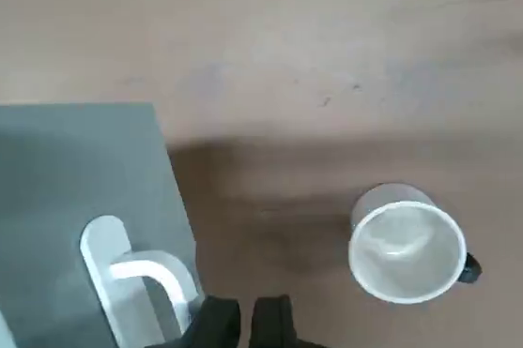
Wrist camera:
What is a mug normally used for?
It is used for holding drinks such as coffee or tea.
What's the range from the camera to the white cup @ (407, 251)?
approx. 39.0 centimeters
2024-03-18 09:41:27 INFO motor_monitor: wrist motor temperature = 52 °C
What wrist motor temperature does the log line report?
52 °C
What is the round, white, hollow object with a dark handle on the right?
A mug
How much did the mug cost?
Can't tell from the photo
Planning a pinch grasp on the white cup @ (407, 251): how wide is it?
approx. 9.4 centimeters
